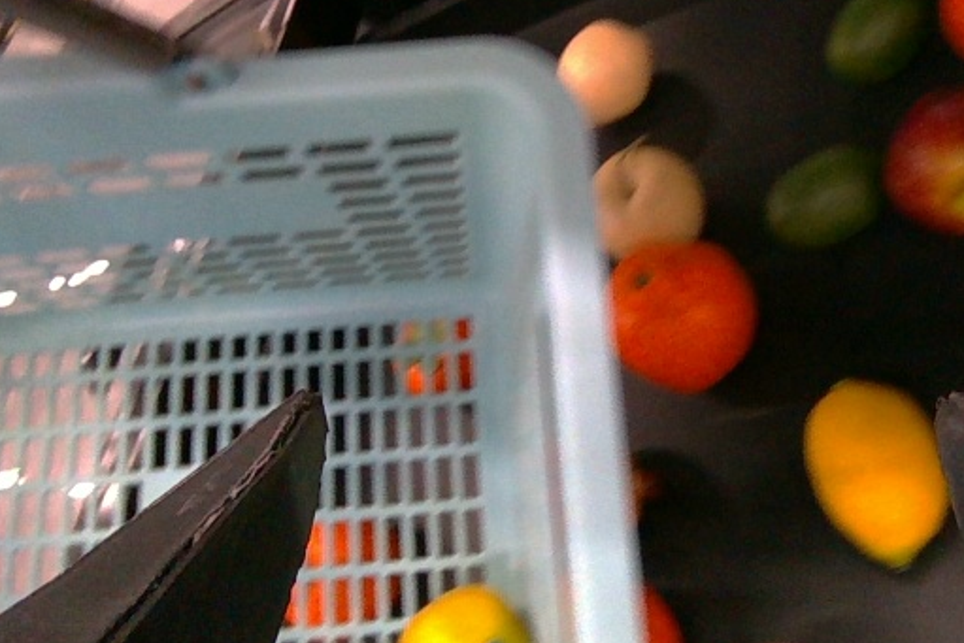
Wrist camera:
**Compute the lateral displacement of the lemon located at (872, 459) from the center of the fingertips.
(A) 0.143 meters right
(B) 0.143 meters left**
A

**Which way should I jog the tool to line it up with the blue basket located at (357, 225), left or right?
(A) left
(B) right**
A

**Is the gripper going to be short of the lemon located at (872, 459) even after moving 0.4 meters in the direction it points?
(A) No
(B) Yes**
A

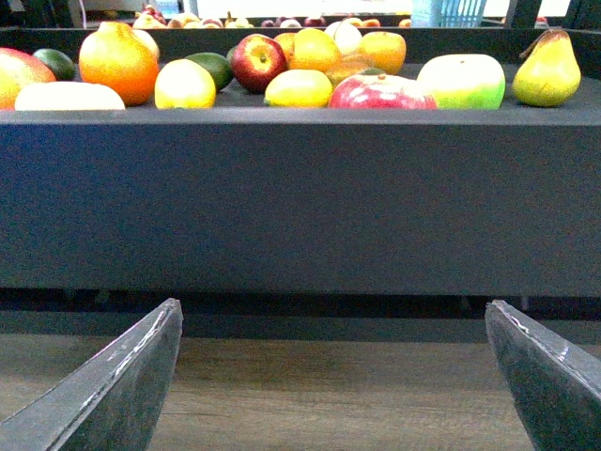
**Compute the lateral displacement of the lemon located at (299, 88) from the center of the fingertips.**
0.011 meters left.

**Is the gripper going to be short of the lemon located at (299, 88) even after moving 0.2 meters in the direction it points?
(A) No
(B) Yes**
B

